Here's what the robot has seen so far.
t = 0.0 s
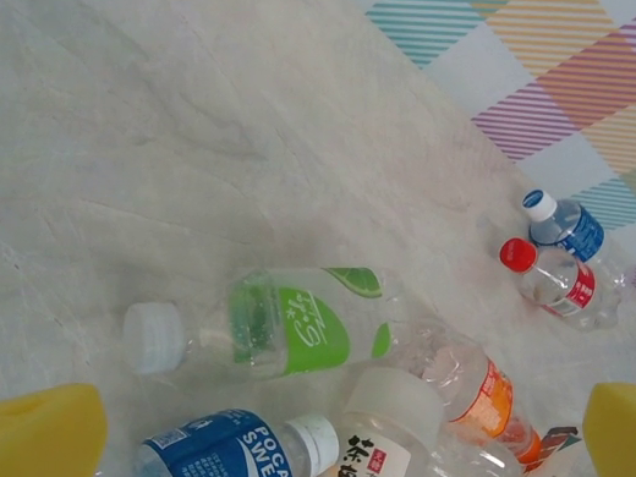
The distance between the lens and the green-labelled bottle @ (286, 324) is 241 mm.
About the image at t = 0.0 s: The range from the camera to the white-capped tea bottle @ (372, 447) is 256 mm.
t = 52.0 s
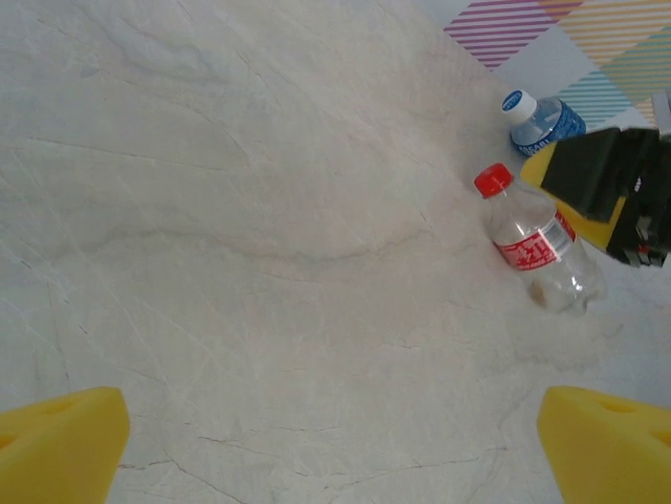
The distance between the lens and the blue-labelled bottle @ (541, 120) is 440 mm.
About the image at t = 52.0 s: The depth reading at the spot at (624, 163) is 268 mm.
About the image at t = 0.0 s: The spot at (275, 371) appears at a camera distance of 235 mm.
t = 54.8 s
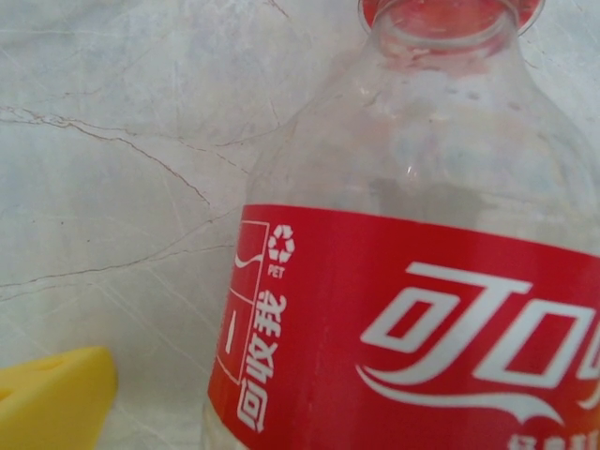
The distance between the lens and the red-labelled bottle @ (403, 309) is 52 mm.
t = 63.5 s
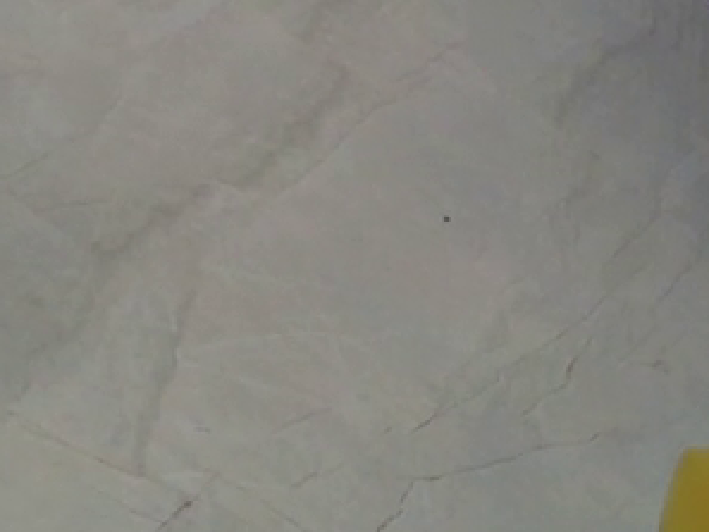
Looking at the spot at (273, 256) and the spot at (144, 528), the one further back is the spot at (273, 256).
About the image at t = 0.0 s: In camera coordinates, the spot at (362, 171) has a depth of 399 mm.
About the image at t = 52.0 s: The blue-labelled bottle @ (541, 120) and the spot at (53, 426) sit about 492 mm from each other.
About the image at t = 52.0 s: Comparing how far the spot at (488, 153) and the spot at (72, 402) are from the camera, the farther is the spot at (488, 153).
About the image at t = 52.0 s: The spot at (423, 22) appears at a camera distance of 445 mm.
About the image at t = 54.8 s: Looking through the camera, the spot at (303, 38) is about 99 mm away.
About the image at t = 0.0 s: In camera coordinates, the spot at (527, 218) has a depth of 548 mm.
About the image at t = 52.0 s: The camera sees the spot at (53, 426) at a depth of 71 mm.
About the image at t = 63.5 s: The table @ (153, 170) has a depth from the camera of 324 mm.
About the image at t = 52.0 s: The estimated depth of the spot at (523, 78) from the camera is 517 mm.
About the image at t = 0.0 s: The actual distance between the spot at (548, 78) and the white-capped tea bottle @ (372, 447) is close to 424 mm.
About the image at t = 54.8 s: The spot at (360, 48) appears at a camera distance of 100 mm.
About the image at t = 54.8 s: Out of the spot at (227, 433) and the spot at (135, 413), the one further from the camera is the spot at (135, 413).
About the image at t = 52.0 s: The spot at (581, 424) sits 79 mm from the camera.
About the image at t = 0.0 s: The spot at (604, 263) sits 512 mm from the camera.
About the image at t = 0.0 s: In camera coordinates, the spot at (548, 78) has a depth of 491 mm.
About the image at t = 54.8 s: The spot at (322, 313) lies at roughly 55 mm from the camera.
